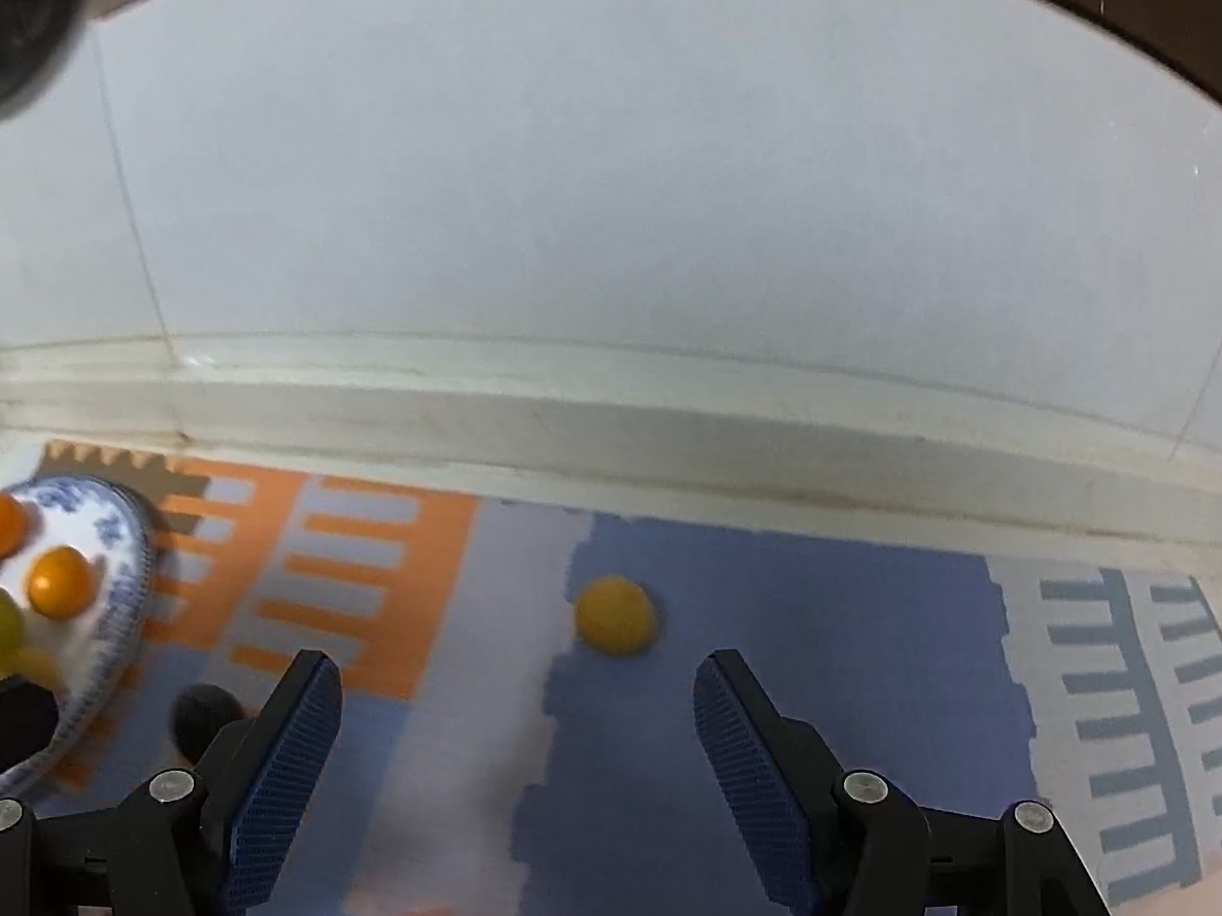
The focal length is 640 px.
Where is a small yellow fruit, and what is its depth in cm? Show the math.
Location: (613, 607)
Opposite edges: (575, 615), (656, 615)
Size in pixels = 656 − 575 = 81 px
Actual size ≈ 2.9 cm
Distance = focal length × actual size ÷ size in pixels = 640 × 2.9 ÷ 81 = 22.9 cm
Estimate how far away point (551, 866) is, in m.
0.166
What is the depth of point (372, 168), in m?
0.236
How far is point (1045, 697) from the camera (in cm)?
18.3
